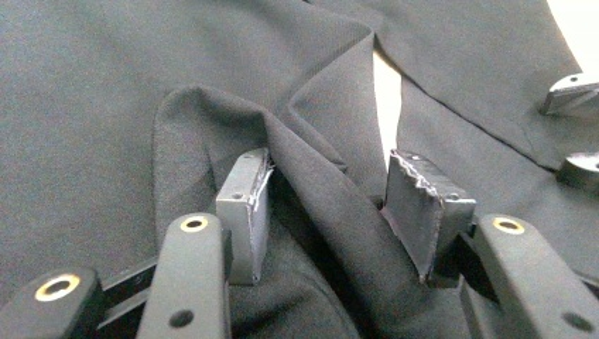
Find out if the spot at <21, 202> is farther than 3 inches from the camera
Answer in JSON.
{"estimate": true}
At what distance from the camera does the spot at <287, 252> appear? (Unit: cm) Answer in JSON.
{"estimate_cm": 9.7}
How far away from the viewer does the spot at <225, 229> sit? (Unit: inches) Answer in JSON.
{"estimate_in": 2.8}
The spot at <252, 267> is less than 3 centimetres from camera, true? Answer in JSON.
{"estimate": false}
